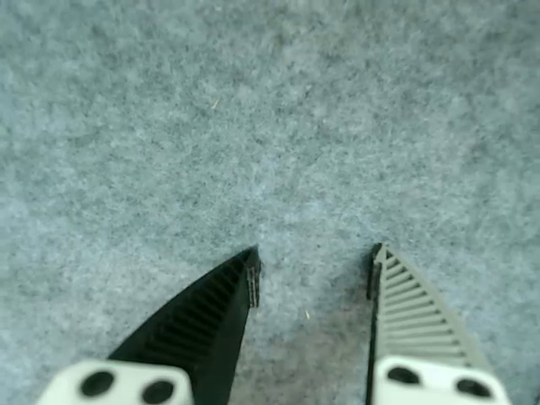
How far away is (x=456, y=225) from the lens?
5.89 inches

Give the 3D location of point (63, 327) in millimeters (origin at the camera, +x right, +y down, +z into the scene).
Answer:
(-86, 54, 162)

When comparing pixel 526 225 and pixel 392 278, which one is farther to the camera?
pixel 526 225

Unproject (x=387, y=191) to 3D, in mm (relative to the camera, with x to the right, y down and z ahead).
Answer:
(47, -3, 147)

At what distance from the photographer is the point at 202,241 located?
0.501 feet

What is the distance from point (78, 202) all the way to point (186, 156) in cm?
4.7

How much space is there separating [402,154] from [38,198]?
0.464ft

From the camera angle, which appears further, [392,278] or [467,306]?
[467,306]

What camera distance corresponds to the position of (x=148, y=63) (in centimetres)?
13.8

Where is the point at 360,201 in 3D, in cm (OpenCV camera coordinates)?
(3.6, 0.1, 14.8)

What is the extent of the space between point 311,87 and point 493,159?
7.4 centimetres

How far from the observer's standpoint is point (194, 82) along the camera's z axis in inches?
5.46

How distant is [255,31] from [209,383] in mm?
112

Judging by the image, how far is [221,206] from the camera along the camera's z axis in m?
0.149

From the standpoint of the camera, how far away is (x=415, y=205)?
14.8 centimetres

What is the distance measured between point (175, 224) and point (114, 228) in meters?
0.024

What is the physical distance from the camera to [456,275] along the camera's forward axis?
0.507 feet

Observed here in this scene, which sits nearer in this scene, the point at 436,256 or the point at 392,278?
the point at 392,278

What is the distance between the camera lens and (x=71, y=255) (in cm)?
15.4

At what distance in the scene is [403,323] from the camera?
0.288 feet

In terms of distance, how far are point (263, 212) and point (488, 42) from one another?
0.101 metres
